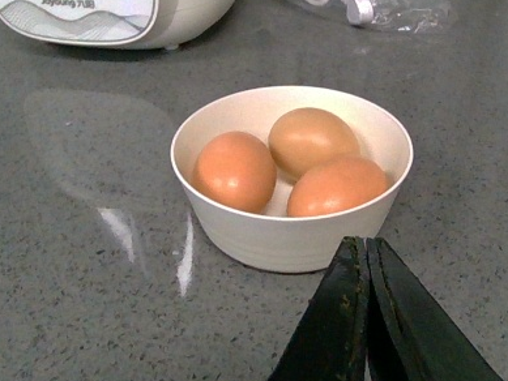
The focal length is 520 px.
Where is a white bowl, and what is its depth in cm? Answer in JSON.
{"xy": [269, 240], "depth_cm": 22.2}
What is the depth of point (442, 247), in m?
0.265
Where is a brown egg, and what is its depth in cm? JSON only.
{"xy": [234, 174], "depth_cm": 24.9}
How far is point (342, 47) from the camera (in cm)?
49.7
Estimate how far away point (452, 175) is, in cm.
31.9
